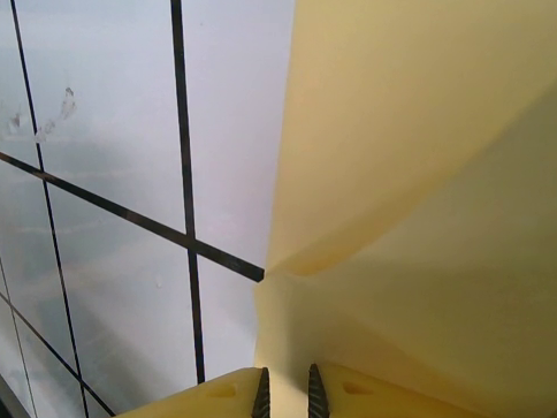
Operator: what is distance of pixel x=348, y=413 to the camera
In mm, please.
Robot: 68 millimetres
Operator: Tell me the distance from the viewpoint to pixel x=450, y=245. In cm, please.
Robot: 6.6 centimetres
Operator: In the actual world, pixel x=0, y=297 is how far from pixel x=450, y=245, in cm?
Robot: 31.4 centimetres
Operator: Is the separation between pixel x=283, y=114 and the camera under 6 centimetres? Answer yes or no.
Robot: no
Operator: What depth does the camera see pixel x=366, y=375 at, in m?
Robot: 0.082 metres
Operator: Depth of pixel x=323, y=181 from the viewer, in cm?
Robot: 8.1 centimetres
